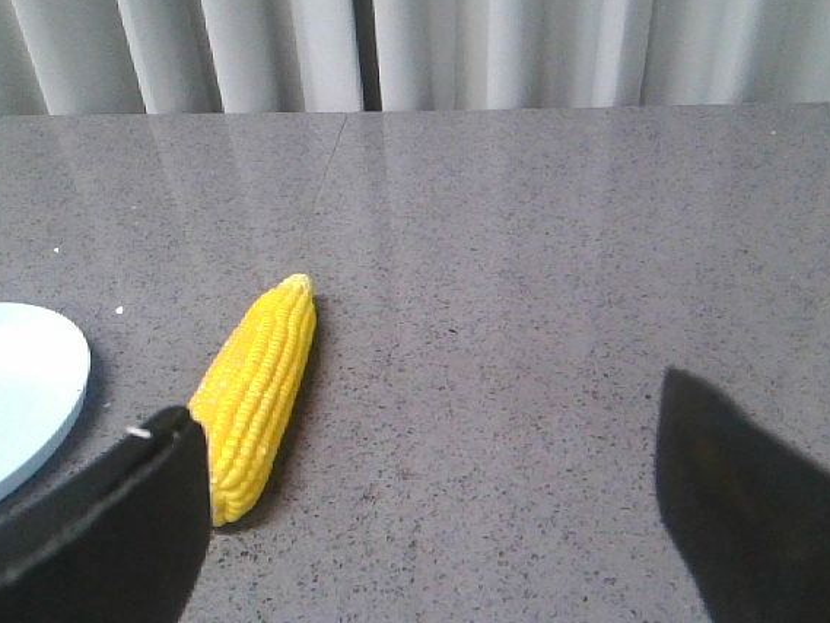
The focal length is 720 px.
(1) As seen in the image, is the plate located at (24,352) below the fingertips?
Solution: no
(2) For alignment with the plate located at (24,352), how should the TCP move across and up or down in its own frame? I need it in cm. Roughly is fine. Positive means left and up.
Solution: (+26, -15)
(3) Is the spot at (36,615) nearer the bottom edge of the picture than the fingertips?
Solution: yes
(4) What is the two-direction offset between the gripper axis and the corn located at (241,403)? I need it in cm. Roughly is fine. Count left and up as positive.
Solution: (+10, -12)
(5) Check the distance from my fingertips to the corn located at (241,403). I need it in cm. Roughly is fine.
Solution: 26
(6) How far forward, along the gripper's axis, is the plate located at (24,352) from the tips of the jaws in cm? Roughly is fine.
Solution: 31
